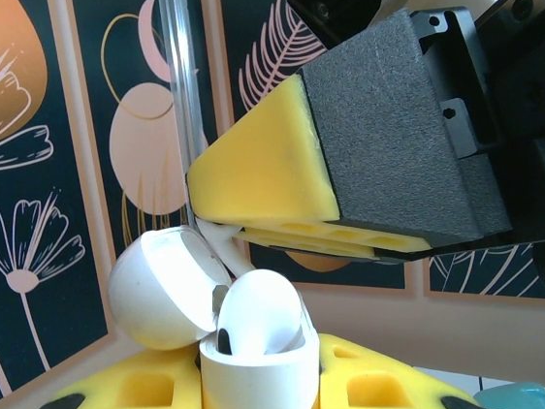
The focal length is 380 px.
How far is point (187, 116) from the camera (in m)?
0.78
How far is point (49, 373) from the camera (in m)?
0.53
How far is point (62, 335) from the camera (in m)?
0.55
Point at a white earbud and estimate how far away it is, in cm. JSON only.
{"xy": [260, 318], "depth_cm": 6.5}
